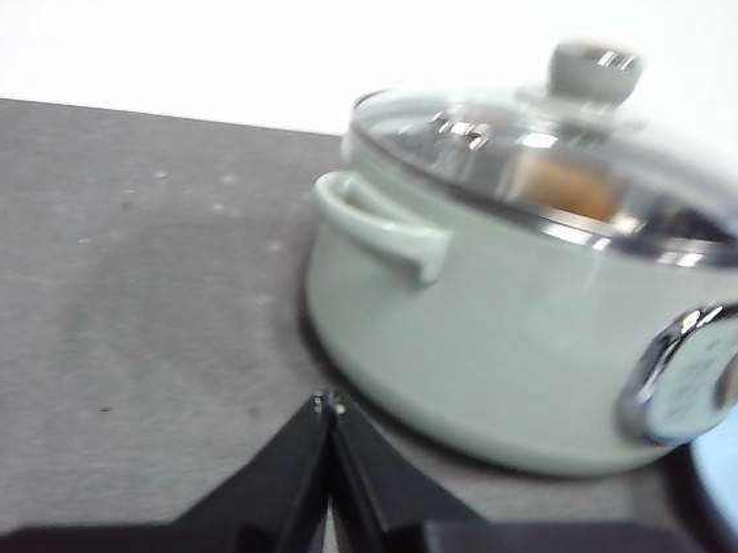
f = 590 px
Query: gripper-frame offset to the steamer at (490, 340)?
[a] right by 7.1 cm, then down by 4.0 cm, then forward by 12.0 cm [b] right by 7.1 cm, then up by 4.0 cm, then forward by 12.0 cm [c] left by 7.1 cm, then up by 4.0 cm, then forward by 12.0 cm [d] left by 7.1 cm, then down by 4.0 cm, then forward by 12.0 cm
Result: a
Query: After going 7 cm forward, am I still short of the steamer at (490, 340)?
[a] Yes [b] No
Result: a
